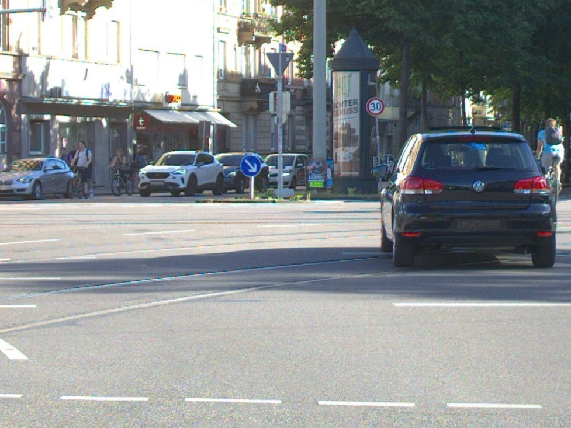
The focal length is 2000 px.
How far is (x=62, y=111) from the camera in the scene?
258ft

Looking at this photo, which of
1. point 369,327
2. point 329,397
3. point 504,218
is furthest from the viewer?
point 504,218

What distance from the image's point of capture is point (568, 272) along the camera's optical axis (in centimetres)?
2069

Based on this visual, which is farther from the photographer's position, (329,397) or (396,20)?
(396,20)

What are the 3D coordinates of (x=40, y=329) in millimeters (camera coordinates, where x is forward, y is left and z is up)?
(14848, 1811, -845)

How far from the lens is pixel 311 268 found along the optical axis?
21.3 meters

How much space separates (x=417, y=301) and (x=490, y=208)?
3.39 meters

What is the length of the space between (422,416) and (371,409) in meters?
0.29

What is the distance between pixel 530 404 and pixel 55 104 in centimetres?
6796

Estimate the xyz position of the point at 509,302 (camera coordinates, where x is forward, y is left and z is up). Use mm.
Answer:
(17421, -1954, -766)

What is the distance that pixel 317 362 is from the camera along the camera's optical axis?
12887 mm

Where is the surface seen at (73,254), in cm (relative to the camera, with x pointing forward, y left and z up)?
(2377, 251, -48)

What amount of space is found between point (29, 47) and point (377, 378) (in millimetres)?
64807

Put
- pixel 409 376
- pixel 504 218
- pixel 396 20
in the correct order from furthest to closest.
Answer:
pixel 396 20 > pixel 504 218 > pixel 409 376

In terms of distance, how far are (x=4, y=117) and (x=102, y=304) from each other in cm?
5786

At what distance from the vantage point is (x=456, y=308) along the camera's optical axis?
16751 mm

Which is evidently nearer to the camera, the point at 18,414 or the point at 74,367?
the point at 18,414

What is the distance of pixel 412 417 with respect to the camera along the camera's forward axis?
1057cm

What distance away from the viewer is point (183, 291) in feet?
59.8

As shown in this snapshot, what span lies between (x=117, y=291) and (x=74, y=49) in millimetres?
62428

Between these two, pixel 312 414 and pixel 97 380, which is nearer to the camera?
pixel 312 414

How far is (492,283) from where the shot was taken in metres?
19.3

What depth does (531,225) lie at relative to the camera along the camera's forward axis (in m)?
20.5
